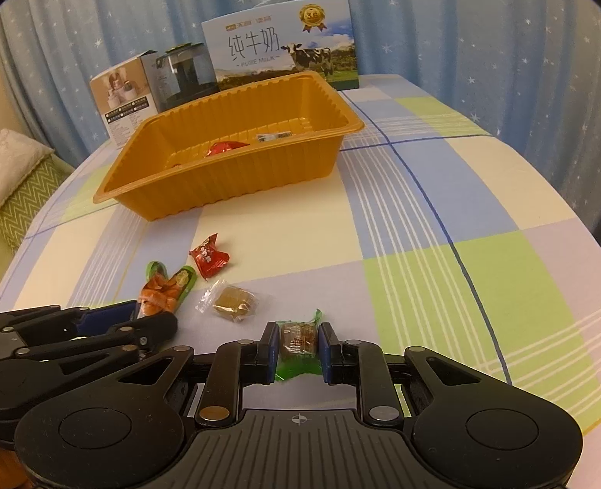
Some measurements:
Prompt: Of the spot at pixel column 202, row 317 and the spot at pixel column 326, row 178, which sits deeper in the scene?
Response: spot at pixel column 326, row 178

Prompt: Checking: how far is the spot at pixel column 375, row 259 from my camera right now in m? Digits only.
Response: 0.208

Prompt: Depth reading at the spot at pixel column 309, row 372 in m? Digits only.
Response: 0.123

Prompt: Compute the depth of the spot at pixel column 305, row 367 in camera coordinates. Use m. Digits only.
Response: 0.123

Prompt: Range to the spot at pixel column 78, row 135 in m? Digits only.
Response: 1.005

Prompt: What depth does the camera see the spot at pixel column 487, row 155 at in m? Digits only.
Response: 0.288

